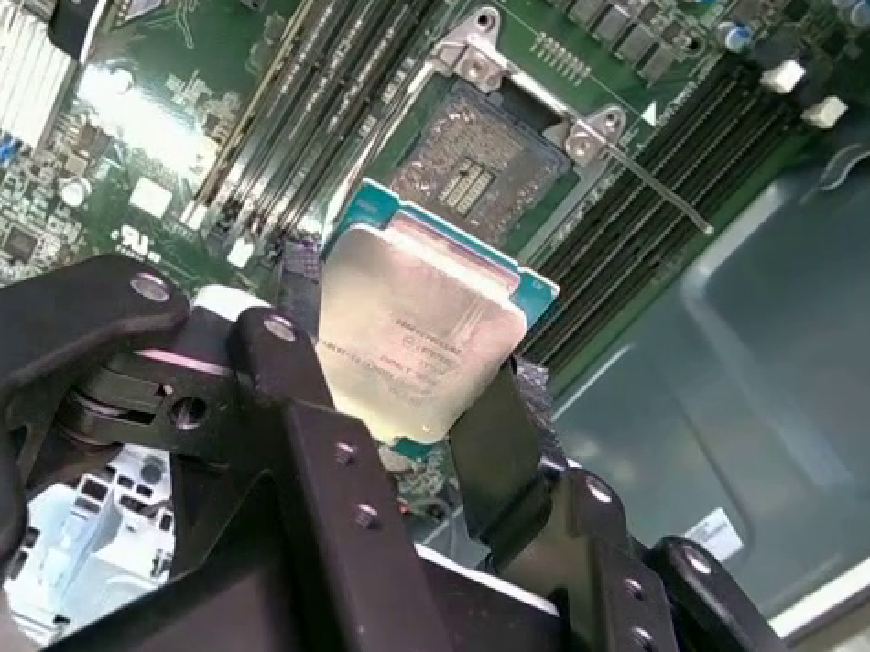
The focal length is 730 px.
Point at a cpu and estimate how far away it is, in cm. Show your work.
Position in the image: (424, 323)
Endpoints: (321, 276), (492, 376)
Size in the image = √((492 − 321)² + (376 − 276)²) = 198 px
Physical size ≈ 4.1 cm
Depth = focal length × physical size ÷ size in the image = 730 × 4.1 ÷ 198 = 15.1 cm
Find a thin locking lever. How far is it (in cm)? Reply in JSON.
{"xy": [658, 184], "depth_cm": 26.0}
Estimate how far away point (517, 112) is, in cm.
24.8
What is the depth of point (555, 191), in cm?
26.4
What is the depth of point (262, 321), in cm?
11.1
